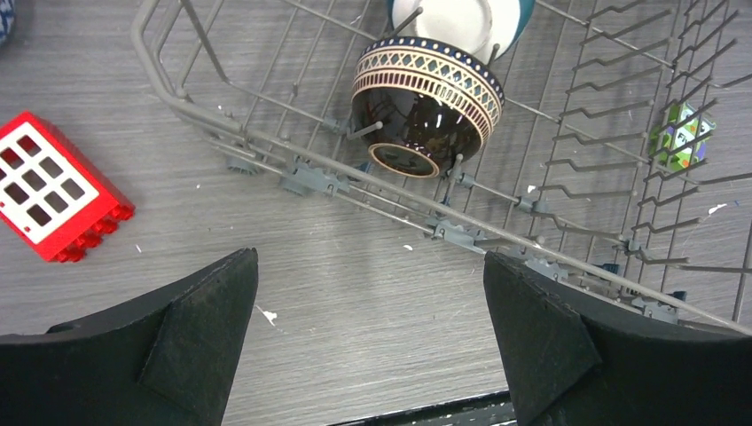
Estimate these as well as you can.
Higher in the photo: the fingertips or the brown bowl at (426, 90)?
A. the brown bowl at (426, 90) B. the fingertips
A. the brown bowl at (426, 90)
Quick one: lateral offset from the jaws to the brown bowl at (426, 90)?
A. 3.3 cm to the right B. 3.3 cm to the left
A. 3.3 cm to the right
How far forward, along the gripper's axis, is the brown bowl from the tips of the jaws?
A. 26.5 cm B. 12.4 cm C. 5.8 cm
B. 12.4 cm
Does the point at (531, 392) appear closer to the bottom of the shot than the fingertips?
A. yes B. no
A. yes
